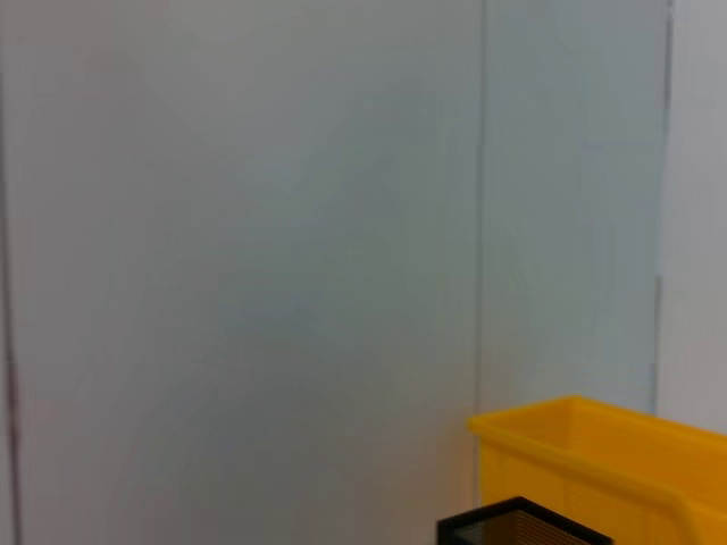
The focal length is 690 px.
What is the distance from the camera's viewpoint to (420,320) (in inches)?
22.87

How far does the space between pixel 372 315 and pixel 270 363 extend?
9.9cm

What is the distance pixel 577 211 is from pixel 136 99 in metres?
0.509

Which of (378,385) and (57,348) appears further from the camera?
(378,385)

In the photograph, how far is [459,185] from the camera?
0.605 m

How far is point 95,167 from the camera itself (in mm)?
391

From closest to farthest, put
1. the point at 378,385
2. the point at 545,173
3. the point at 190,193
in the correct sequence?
the point at 190,193, the point at 378,385, the point at 545,173

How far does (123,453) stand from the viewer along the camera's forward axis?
0.413 meters

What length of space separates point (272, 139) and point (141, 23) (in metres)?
0.107

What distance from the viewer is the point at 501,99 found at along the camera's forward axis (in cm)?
63.9

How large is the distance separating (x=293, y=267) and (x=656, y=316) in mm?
633

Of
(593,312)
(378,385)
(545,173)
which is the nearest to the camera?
(378,385)

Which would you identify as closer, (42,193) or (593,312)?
(42,193)

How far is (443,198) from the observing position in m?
0.591

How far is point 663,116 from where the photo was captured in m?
0.901

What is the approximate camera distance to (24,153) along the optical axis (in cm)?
36.6

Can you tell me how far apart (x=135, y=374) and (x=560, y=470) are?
0.310 m

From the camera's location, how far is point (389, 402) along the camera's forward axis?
1.841 feet

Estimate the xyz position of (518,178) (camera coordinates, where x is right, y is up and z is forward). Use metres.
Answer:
(0.157, 0.094, 0.667)

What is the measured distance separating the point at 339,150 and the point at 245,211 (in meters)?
0.092

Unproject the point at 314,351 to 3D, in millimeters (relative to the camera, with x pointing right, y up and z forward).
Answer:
(-30, -55, 503)

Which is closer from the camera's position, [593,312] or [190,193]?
[190,193]

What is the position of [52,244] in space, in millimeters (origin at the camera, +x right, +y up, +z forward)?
(-164, 17, 378)
